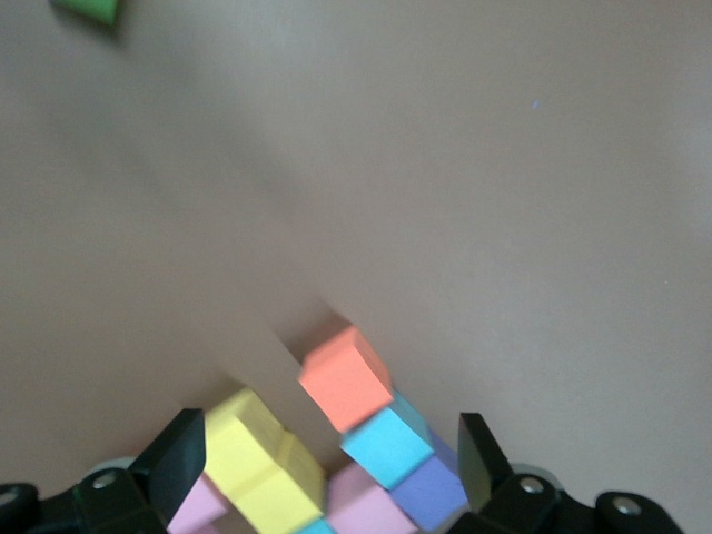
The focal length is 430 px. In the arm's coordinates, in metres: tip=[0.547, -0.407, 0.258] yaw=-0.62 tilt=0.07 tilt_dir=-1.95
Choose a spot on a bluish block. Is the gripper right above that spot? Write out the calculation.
Bluish block: pixel (392, 444)
Spot straight below the gripper: (344, 293)
Gap right in the image ≈ 0.041 m
Gap up in the image ≈ -0.128 m
Image right, in the arm's axes = (cos(yaw), sin(yaw)) = (cos(-0.62), sin(-0.62)) = (0.814, -0.581)
Image up, in the arm's axes = (-sin(yaw), cos(yaw)) = (0.581, 0.814)
Move = gap right * image right + gap up * image up = 0.041 * (0.814, -0.581) + (-0.128) * (0.581, 0.814) = (-0.041, -0.128) m
Target = tip + move = (0.547, -0.407) + (-0.041, -0.128) = (0.506, -0.535) m
Distance to move = sqrt((-0.041)^2 + (-0.128)^2) = 0.134 m
Lined up (within 0.02 m)? 0.134 >= 0.02, so no
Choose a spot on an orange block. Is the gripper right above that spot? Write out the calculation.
Orange block: pixel (345, 375)
Spot straight below the gripper: (344, 293)
Gap right in the image ≈ 0.000 m
Gap up in the image ≈ -0.059 m
Image right, in the arm's axes = (cos(yaw), sin(yaw)) = (cos(-0.62), sin(-0.62)) = (0.814, -0.581)
Image up, in the arm's axes = (-sin(yaw), cos(yaw)) = (0.581, 0.814)
Move = gap right * image right + gap up * image up = 0.000 * (0.814, -0.581) + (-0.059) * (0.581, 0.814) = (-0.034, -0.048) m
Target = tip + move = (0.547, -0.407) + (-0.034, -0.048) = (0.513, -0.455) m
Distance to move = sqrt((-0.034)^2 + (-0.048)^2) = 0.059 m
Lined up (within 0.02 m)? 0.059 >= 0.02, so no
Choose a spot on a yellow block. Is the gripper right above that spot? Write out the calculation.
Yellow block: pixel (243, 433)
Spot straight below the gripper: (344, 293)
Gap right in the image ≈ -0.092 m
Gap up in the image ≈ -0.114 m
Image right, in the arm's axes = (cos(yaw), sin(yaw)) = (cos(-0.62), sin(-0.62)) = (0.814, -0.581)
Image up, in the arm's axes = (-sin(yaw), cos(yaw)) = (0.581, 0.814)
Move = gap right * image right + gap up * image up = -0.092 * (0.814, -0.581) + (-0.114) * (0.581, 0.814) = (-0.141, -0.039) m
Target = tip + move = (0.547, -0.407) + (-0.141, -0.039) = (0.406, -0.446) m
Distance to move = sqrt((-0.141)^2 + (-0.039)^2) = 0.146 m
Lined up (within 0.02 m)? 0.146 >= 0.02, so no
